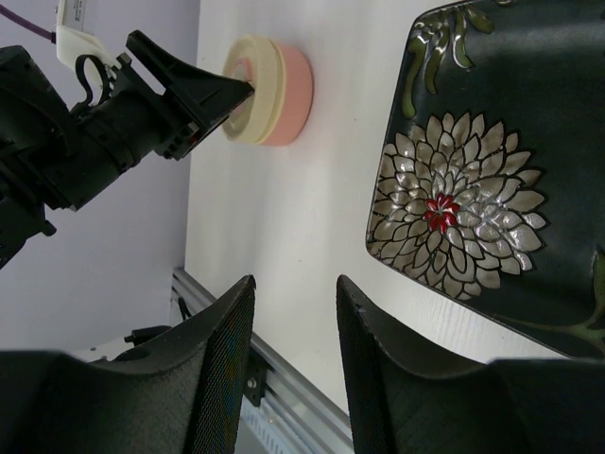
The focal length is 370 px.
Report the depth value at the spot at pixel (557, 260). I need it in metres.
0.213 m
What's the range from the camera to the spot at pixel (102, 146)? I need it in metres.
0.303 m
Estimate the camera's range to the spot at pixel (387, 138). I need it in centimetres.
29.5 cm
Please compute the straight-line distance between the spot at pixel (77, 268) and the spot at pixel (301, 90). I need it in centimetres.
56.7 cm
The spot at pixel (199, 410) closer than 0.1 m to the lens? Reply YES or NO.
YES
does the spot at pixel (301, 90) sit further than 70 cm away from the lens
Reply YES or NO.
NO
